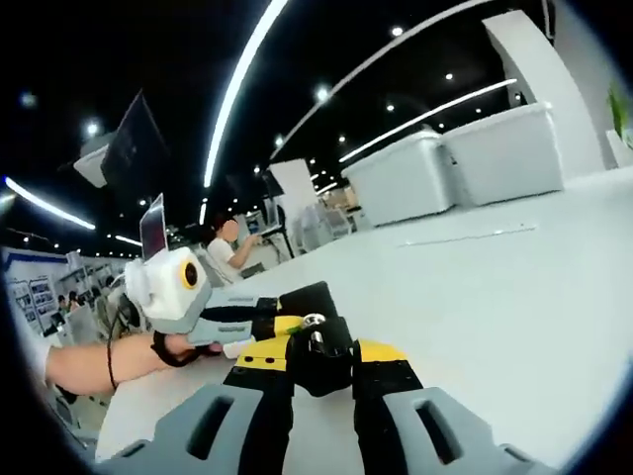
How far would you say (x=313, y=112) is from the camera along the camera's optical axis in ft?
10.825

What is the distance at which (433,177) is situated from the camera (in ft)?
1.980

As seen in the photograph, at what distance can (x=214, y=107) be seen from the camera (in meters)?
2.253

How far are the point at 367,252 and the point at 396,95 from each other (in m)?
4.409

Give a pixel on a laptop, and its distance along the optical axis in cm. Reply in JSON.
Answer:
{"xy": [153, 226], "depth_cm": 66.3}

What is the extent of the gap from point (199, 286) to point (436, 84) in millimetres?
4925

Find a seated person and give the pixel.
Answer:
(232,252)

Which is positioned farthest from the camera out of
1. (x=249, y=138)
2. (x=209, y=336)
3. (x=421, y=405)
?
(x=249, y=138)

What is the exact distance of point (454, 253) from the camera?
0.896 feet

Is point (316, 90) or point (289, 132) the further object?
point (289, 132)

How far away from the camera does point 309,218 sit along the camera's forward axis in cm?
396.2

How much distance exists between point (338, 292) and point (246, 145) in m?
4.394

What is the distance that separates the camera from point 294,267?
1.982ft

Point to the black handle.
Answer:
(321, 341)

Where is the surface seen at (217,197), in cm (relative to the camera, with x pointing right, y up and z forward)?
(-280.4, 105.9, 477.0)

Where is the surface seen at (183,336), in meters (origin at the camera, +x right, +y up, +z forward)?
(-0.131, -0.090, 0.142)

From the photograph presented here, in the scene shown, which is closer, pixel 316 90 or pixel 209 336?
pixel 209 336

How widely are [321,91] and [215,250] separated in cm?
302.4

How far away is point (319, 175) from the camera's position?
507.5 cm

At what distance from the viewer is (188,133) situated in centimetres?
246.7
